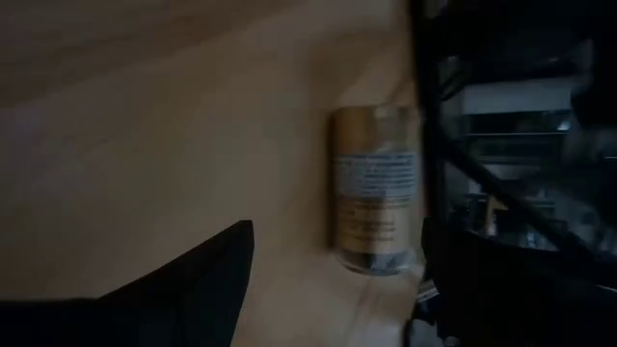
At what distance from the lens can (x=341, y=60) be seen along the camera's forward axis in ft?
0.775

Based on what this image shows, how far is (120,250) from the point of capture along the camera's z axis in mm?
106

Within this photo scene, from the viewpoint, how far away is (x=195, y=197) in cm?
13.1

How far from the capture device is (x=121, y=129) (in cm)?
10.4

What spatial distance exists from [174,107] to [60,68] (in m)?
0.037

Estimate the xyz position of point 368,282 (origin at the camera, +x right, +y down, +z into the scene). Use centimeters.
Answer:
(5.9, 10.8, 31.7)

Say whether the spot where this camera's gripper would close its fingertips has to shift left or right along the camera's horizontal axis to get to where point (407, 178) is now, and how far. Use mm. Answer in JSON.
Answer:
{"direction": "right", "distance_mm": 57}

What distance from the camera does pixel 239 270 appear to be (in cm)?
8.6

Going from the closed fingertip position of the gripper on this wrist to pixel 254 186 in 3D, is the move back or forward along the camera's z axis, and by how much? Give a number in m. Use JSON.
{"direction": "forward", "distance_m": 0.053}

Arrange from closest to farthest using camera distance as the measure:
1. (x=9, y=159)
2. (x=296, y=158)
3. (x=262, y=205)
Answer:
1. (x=9, y=159)
2. (x=262, y=205)
3. (x=296, y=158)

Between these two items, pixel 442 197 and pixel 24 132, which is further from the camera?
pixel 442 197

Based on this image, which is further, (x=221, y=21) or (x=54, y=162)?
(x=221, y=21)

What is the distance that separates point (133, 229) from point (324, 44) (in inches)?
6.59

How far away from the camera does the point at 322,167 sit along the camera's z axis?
222 millimetres

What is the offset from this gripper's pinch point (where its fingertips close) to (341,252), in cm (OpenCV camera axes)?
(1.2, 3.6, 11.8)

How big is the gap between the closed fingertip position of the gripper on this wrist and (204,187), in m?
0.063

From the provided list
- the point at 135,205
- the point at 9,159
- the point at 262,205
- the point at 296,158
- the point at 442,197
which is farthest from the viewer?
the point at 442,197

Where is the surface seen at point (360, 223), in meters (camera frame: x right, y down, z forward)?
(0.034, 0.032, 0.216)

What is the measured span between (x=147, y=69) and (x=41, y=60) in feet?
0.100

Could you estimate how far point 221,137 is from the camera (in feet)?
0.461

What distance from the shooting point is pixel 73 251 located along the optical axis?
94 millimetres

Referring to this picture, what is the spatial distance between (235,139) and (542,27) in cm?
38.9

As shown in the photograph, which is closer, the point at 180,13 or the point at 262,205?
the point at 180,13

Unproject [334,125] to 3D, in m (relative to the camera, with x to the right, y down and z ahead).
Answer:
(0.017, -0.038, 0.231)

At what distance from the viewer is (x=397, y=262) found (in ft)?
0.714
